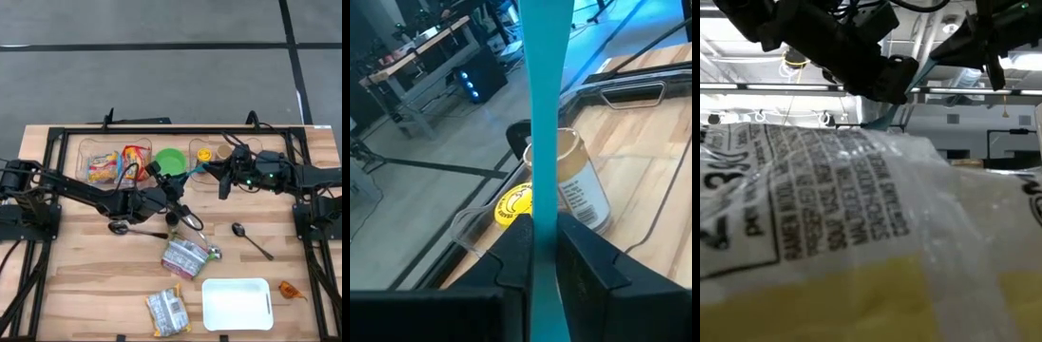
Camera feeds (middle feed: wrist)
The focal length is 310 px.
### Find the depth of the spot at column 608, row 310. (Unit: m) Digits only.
0.06

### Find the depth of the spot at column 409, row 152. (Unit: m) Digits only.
3.62

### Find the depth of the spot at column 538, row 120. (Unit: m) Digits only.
0.09

